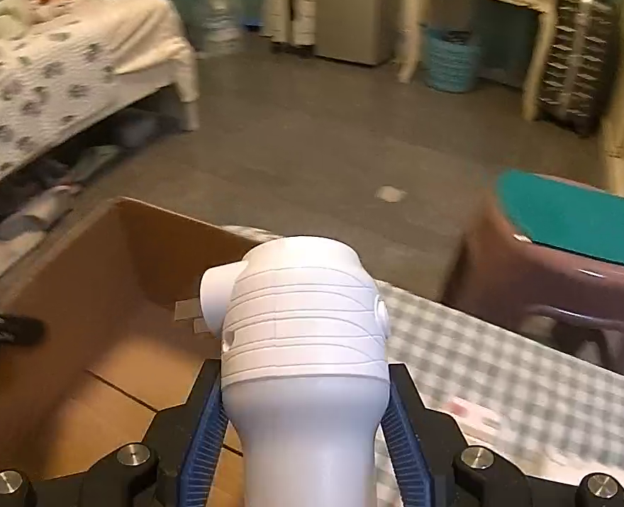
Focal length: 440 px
Is the spot at pixel (503, 500) set back farther from the camera than the spot at pixel (180, 374)? (Y/N)

N

What is the depth value of the spot at pixel (105, 302) in inches?

~12.5 inches

How do the spot at pixel (257, 53) and the spot at pixel (186, 67) compare, which is closer to the camera?

The spot at pixel (186, 67)

Which is at less depth: the spot at pixel (371, 249) or the spot at pixel (132, 372)?

The spot at pixel (132, 372)

